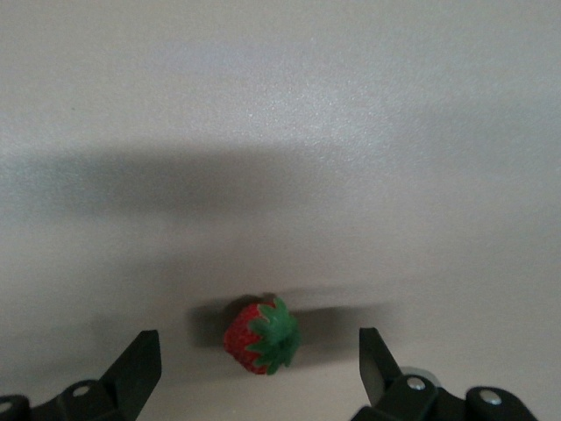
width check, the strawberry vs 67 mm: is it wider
Nope.

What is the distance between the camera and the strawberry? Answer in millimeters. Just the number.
140

